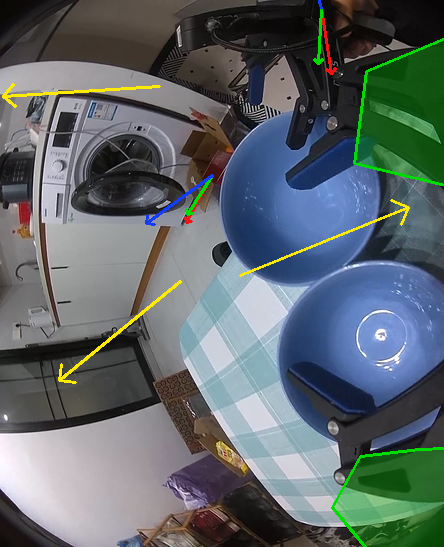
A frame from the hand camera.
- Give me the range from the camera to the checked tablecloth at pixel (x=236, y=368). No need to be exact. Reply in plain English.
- The distance between the lens and the checked tablecloth at pixel (x=236, y=368) is 14 inches.
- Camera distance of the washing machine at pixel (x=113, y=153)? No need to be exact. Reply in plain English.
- In this image, the depth of the washing machine at pixel (x=113, y=153) is roughly 30 inches.
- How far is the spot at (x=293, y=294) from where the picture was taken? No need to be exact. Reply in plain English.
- The spot at (x=293, y=294) appears at a camera distance of 11 inches.
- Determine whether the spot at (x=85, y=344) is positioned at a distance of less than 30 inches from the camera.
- No.
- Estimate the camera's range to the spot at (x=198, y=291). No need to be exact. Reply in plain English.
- Seen from the camera, the spot at (x=198, y=291) lies at a depth of 47 inches.
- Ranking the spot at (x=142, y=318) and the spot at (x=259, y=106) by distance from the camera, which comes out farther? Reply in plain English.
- Of the spot at (x=142, y=318) and the spot at (x=259, y=106), the one sitting further away is the spot at (x=142, y=318).
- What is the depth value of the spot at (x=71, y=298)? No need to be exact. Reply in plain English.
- As far as I can tell, the spot at (x=71, y=298) is 51 inches from the camera.
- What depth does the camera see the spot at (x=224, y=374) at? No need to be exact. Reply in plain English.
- The camera is separated from the spot at (x=224, y=374) by 15 inches.
